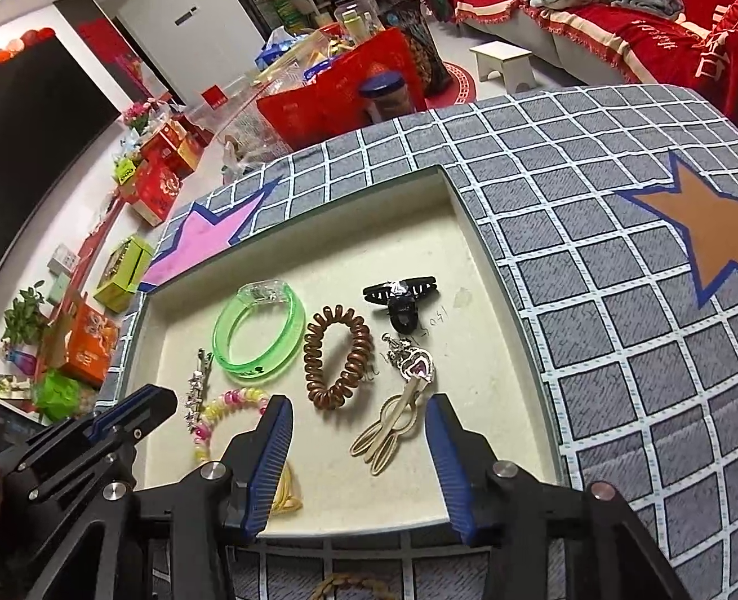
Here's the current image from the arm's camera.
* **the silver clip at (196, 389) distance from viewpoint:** 227 millimeters
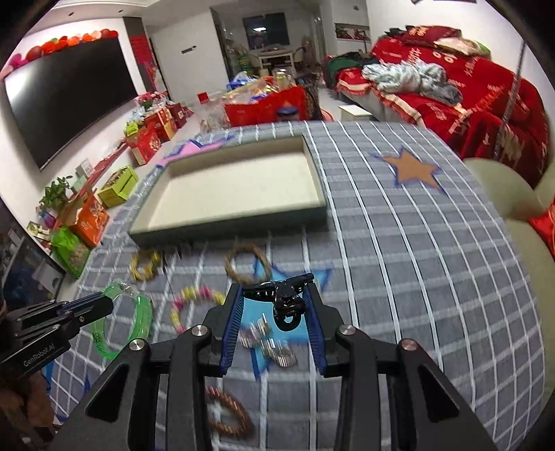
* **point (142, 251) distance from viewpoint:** 287 millimeters
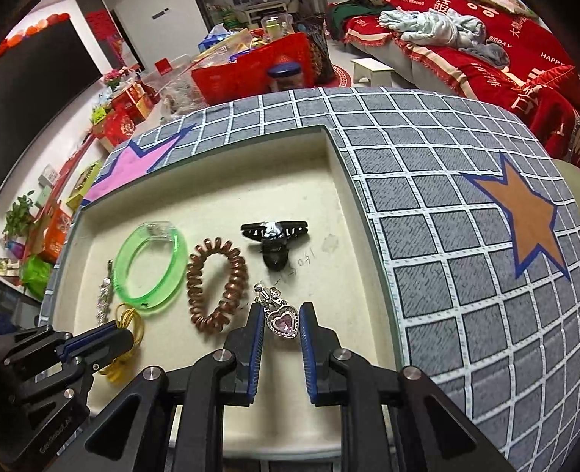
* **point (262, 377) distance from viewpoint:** 114 millimeters
